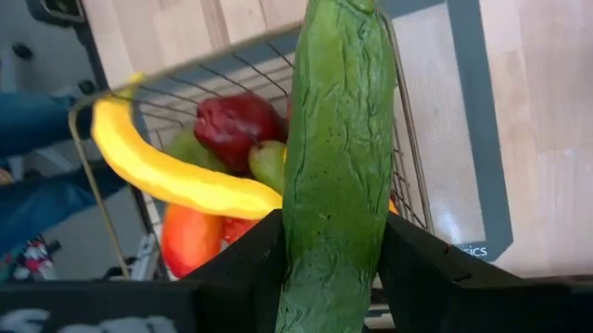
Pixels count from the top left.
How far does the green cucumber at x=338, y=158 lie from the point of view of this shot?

about 3.2 in

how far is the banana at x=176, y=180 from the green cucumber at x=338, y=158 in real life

about 7.3 in

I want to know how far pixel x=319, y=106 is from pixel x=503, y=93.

about 11.2 in

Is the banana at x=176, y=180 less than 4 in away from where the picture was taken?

no

